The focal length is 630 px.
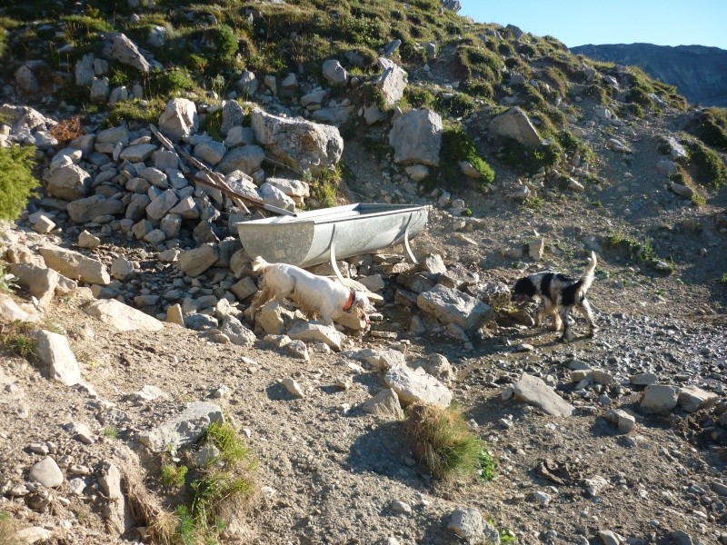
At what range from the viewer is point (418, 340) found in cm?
843

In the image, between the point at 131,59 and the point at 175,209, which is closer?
the point at 175,209

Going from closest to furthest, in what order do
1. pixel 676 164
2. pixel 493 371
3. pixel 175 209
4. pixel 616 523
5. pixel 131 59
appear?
pixel 616 523 < pixel 493 371 < pixel 175 209 < pixel 131 59 < pixel 676 164

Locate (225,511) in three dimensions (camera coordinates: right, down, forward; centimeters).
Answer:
(-91, 158, 420)

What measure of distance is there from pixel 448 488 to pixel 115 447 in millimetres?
2545

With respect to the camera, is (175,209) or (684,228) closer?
(175,209)

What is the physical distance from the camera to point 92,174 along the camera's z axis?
34.0ft

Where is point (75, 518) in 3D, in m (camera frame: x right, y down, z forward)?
(-1.66, 1.42, 3.65)

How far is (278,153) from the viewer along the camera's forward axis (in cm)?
1138

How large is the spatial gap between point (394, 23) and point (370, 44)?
2.34 metres

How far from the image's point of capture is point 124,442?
4.18m

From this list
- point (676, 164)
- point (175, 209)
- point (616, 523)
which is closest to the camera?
point (616, 523)

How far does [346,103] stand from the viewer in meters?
13.9

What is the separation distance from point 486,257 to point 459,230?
1.06 m

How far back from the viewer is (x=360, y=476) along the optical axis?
15.9 ft

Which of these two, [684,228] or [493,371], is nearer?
[493,371]

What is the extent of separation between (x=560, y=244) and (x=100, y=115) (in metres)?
8.90

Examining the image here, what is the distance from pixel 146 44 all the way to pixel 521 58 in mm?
10845

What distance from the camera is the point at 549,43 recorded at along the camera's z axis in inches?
870

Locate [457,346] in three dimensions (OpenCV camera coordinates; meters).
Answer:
(1.24, 0.98, 8.38)

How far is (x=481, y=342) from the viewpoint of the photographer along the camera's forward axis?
8547mm

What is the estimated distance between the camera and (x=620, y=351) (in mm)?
8430

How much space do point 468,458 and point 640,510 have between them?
1458 millimetres
